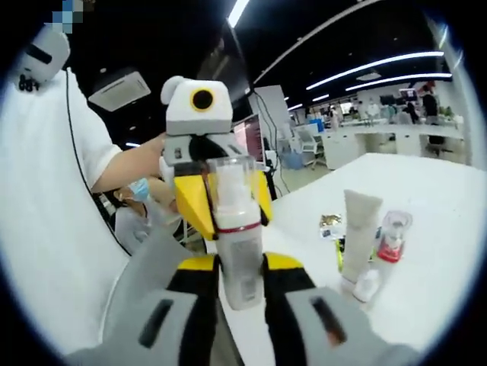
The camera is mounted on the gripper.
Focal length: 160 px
What width must the gripper clear to close on the small white bottle at pixel (232,181)? Report lengths in cm. Number only.

2.4

